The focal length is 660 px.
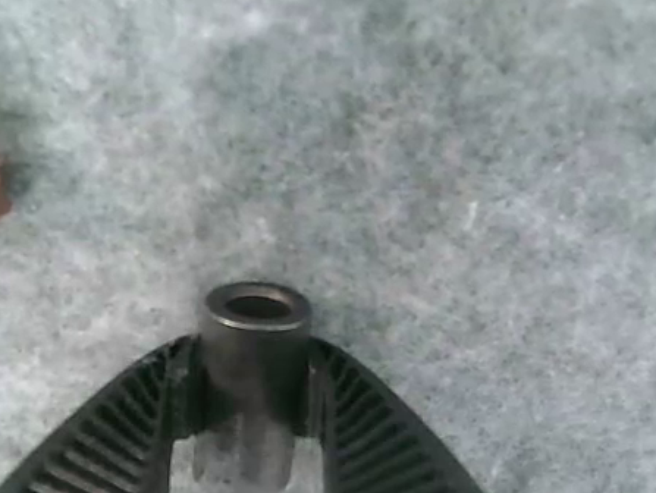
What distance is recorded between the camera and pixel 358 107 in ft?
0.348

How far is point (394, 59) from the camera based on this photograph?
104 millimetres

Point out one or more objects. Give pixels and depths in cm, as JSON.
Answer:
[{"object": "dark cylindrical sleeve", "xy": [254, 322], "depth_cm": 10.2}]

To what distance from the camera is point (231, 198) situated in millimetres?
109

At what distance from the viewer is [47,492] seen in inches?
3.26

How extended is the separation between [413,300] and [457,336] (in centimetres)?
1.1

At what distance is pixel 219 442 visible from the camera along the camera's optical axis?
0.362 ft

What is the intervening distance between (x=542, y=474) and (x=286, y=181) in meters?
0.076

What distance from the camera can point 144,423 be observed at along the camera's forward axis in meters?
0.096

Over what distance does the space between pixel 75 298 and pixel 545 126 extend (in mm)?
83

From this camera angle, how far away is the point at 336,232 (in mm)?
113

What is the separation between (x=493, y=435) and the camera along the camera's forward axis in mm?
128

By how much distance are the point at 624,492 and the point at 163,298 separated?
0.315 feet

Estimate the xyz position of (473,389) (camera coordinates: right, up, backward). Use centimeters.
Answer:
(2.6, -2.6, -12.5)

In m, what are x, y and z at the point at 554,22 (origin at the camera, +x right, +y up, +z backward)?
(0.034, 0.034, -0.105)
